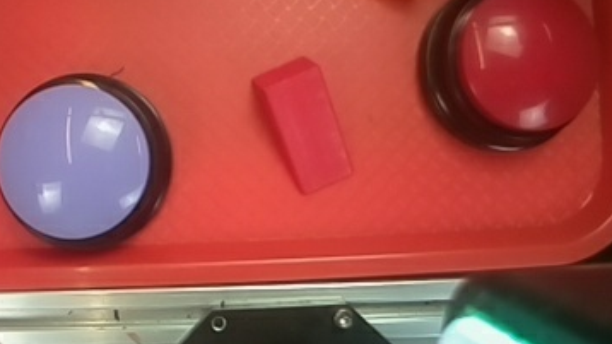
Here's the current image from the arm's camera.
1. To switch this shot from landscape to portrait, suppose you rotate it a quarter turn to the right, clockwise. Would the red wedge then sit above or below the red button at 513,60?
above
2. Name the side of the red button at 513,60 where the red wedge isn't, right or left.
right
